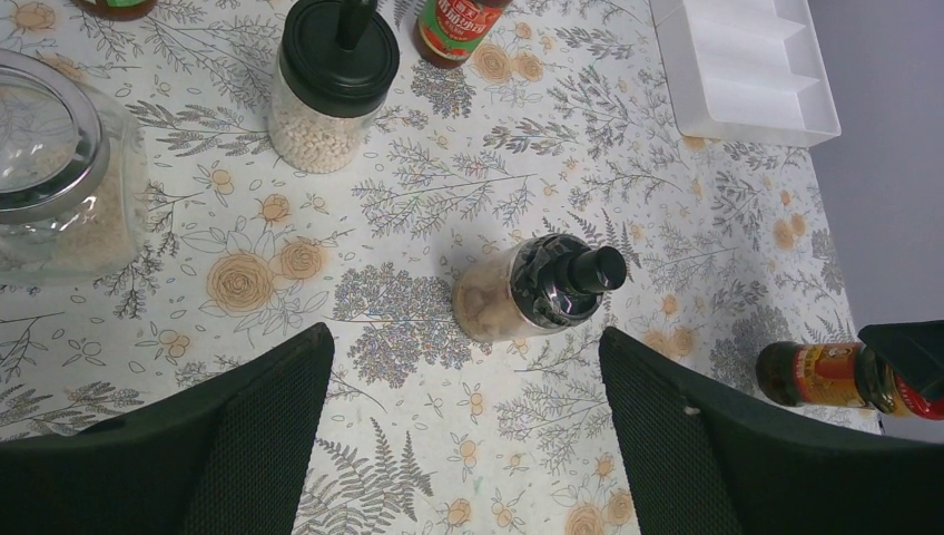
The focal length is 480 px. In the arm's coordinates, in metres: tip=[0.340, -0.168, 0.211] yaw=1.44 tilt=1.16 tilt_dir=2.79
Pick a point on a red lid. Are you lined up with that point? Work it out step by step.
Red lid: at (918, 409)
Where the gripper would land if it went straight down: (334, 362)
Error right in the picture: about 0.417 m
Error up in the picture: about -0.030 m
Picture right, in the arm's axes = (cos(yaw), sin(yaw)) = (cos(1.44), sin(1.44)) = (0.130, 0.991)
Picture up, in the arm's axes = (-sin(yaw), cos(yaw)) = (-0.991, 0.130)
Move = error right * picture right + error up * picture up = 0.417 * (0.130, 0.991) + (-0.030) * (-0.991, 0.130) = (0.084, 0.409) m
Target = tip + move = (0.340, -0.168) + (0.084, 0.409) = (0.424, 0.241) m
Distance to move = sqrt(0.084^2 + 0.409^2) = 0.418 m
Lined up (within 0.02 m)? 0.418 >= 0.02, so no
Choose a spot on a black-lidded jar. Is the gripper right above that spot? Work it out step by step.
Black-lidded jar: at (529, 292)
Where the gripper would land if it went straight down: (334, 362)
Error right in the picture: about 0.090 m
Error up in the picture: about 0.040 m
Picture right, in the arm's axes = (cos(yaw), sin(yaw)) = (cos(1.44), sin(1.44)) = (0.130, 0.991)
Picture up, in the arm's axes = (-sin(yaw), cos(yaw)) = (-0.991, 0.130)
Move = error right * picture right + error up * picture up = 0.090 * (0.130, 0.991) + 0.040 * (-0.991, 0.130) = (-0.028, 0.094) m
Target = tip + move = (0.340, -0.168) + (-0.028, 0.094) = (0.312, -0.074) m
Distance to move = sqrt((-0.028)^2 + 0.094^2) = 0.098 m
Lined up (within 0.02 m)? 0.098 >= 0.02, so no
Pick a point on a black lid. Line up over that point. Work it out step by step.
Black lid: at (338, 58)
Where the gripper would land if it went straight down: (334, 362)
Error right in the picture: about -0.032 m
Error up in the picture: about 0.150 m
Picture right, in the arm's axes = (cos(yaw), sin(yaw)) = (cos(1.44), sin(1.44)) = (0.130, 0.991)
Picture up, in the arm's axes = (-sin(yaw), cos(yaw)) = (-0.991, 0.130)
Move = error right * picture right + error up * picture up = -0.032 * (0.130, 0.991) + 0.150 * (-0.991, 0.130) = (-0.153, -0.012) m
Target = tip + move = (0.340, -0.168) + (-0.153, -0.012) = (0.187, -0.180) m
Distance to move = sqrt((-0.153)^2 + (-0.012)^2) = 0.153 m
Lined up to begin with (within 0.02 m)? 0.153 >= 0.02, so no
